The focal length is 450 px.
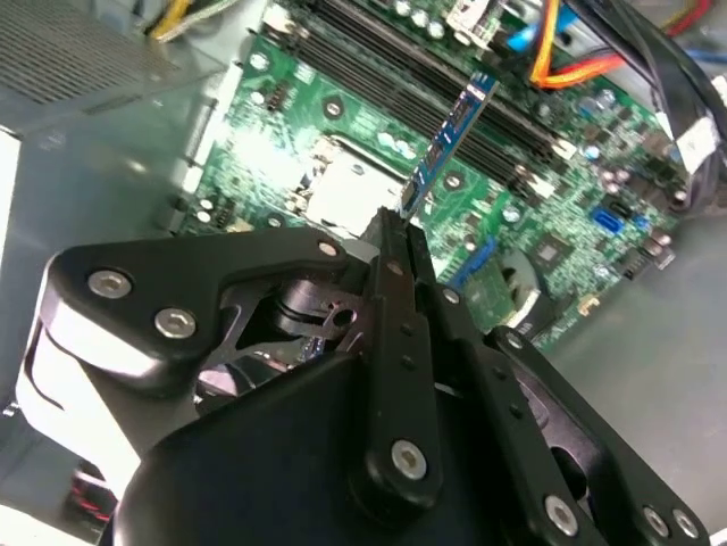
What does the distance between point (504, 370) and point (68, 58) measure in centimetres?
17.0

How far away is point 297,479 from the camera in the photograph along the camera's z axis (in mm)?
63

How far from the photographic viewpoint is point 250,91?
23.3 centimetres

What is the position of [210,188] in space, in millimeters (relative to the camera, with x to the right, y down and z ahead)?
(-88, -47, 261)

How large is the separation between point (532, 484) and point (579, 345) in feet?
0.77

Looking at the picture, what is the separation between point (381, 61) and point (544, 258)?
0.14 metres

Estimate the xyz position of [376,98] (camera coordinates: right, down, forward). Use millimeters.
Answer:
(7, -86, 227)

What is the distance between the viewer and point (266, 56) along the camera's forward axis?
8.81 inches

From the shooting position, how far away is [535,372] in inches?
4.44

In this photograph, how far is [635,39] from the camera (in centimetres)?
15.4

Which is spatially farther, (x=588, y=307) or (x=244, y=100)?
(x=588, y=307)

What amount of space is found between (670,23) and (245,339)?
0.600 feet

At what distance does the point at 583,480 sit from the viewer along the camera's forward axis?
9.7 centimetres

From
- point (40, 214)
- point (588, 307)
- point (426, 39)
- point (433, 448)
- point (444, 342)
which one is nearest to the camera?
point (433, 448)

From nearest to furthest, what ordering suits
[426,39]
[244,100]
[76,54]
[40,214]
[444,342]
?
[444,342] → [40,214] → [76,54] → [426,39] → [244,100]

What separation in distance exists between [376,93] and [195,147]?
0.11 meters

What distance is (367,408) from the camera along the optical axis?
7.2 centimetres

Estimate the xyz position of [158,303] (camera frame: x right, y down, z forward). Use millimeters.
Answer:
(-34, 6, 75)

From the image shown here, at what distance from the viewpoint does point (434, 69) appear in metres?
0.21

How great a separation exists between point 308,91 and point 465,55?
0.261ft

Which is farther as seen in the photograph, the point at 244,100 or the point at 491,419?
the point at 244,100

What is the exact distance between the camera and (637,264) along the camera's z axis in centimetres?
25.3

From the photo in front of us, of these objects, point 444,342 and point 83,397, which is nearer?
point 83,397
